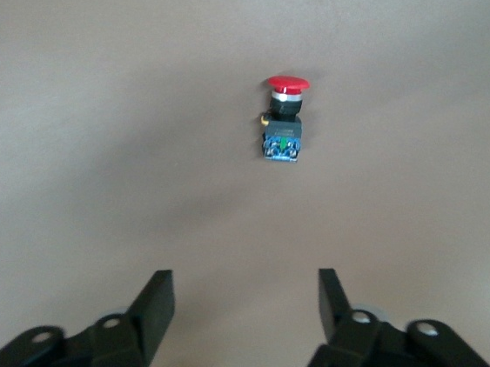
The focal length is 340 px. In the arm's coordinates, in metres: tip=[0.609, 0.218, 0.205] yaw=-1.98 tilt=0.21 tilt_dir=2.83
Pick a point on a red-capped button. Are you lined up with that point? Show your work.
Red-capped button: pixel (287, 84)
Going straight down, the gripper lands at: (250, 154)
Offset right in the image ≈ 0.036 m
Offset up in the image ≈ 0.076 m
Image right, in the arm's axes = (cos(yaw), sin(yaw)) = (cos(-1.98), sin(-1.98)) = (-0.398, -0.917)
Image up, in the arm's axes = (-sin(yaw), cos(yaw)) = (0.917, -0.398)
Move = offset right * image right + offset up * image up = 0.036 * (-0.398, -0.917) + 0.076 * (0.917, -0.398) = (0.055, -0.063) m
Goal = tip + move = (0.609, 0.218) + (0.055, -0.063) = (0.664, 0.155) m
Distance to move = sqrt(0.055^2 + (-0.063)^2) = 0.084 m
Lined up (within 0.02 m)? 0.084 >= 0.02, so no
